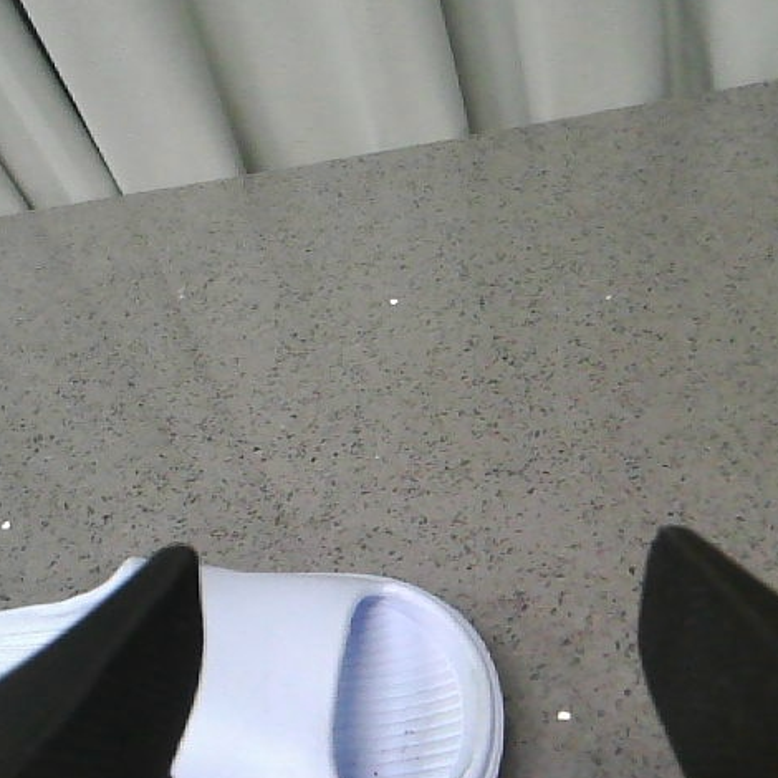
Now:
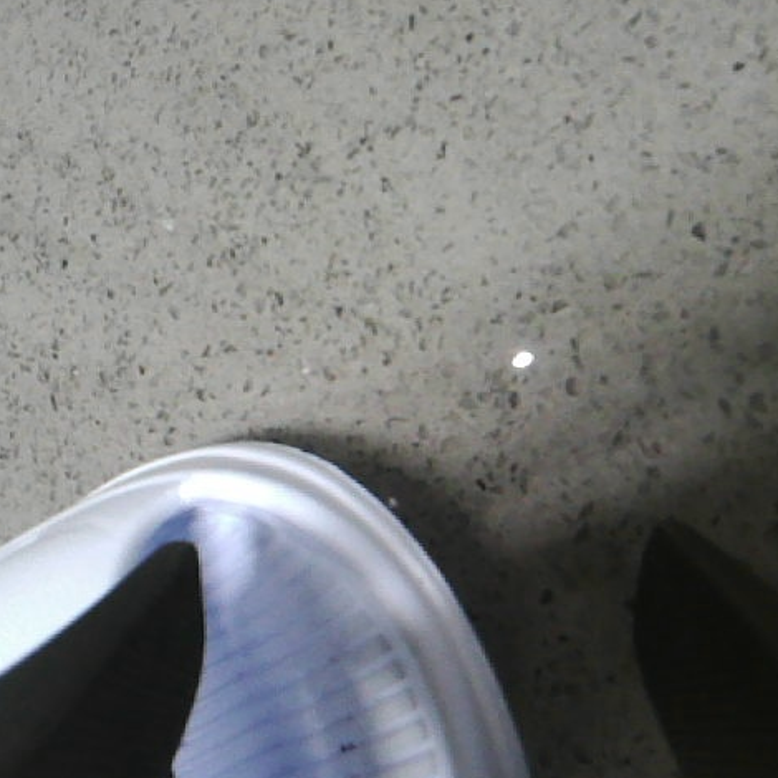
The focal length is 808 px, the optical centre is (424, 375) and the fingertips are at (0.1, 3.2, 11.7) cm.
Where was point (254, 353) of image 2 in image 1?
[401, 539]
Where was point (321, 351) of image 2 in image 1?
[437, 551]
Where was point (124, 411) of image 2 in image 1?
[318, 539]
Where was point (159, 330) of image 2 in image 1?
[354, 509]
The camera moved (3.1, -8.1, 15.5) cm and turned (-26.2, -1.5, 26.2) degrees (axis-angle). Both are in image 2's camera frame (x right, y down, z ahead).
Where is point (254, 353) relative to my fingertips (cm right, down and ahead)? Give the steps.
Match in image 1: (401, 539)
Lens distortion: small
Corrected for the turn = (401, 539) rotated by (26.2, 1.5, -26.2) degrees = (412, 164)
Parallax in y = 164 − 353 = -189 px
Pixels from centre = 164 − 375 = -211 px
Depth = (focal length × move down − pixels from centre × move ahead) / parallax = (808 × (-8.1) − (-211) × 15.5) / (-189) = (-6544.8 − (-3270.5)) / (-189) = -3274.3 / (-189) = 17.3 cm
Right of the camera = (x − centre x) × depth / focal length = (254 − 424) × 17.3 / 808 = -3.6 cm
Down from the camera = (y − centre y) × depth / focal length = (353 − 375) × 17.3 / 808 = -0.5 cm
From the fingertips = (right, down, depth) − fingertips = (-3.6, -0.5, 17.3) − (0.1, 3.2, 11.7) = (-3.7, -3.7, 5.6) cm
Is that point where the fingertips would close? no
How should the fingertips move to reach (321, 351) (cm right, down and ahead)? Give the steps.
Match in image 1: (437, 551)
Lens distortion: small
Corrected for the turn = (437, 551) rotated by (26.2, 1.5, -26.2) degrees = (450, 159)
Parallax in y = 159 − 351 = -192 px
Pixels from centre = 159 − 375 = -216 px
Depth = (focal length × move down − pixels from centre × move ahead) / parallax = (808 × (-8.1) − (-216) × 15.5) / (-192) = (-6544.8 − (-3348)) / (-192) = -3196.8 / (-192) = 16.7 cm
Right of the camera = (x − centre x) × depth / focal length = (321 − 424) × 16.7 / 808 = -2.1 cm
Down from the camera = (y − centre y) × depth / focal length = (351 − 375) × 16.7 / 808 = -0.5 cm
From the fingertips = (right, down, depth) − fingertips = (-2.1, -0.5, 16.7) − (0.1, 3.2, 11.7) = (-2.2, -3.7, 5.0) cm
Is that point where the fingertips would close? no
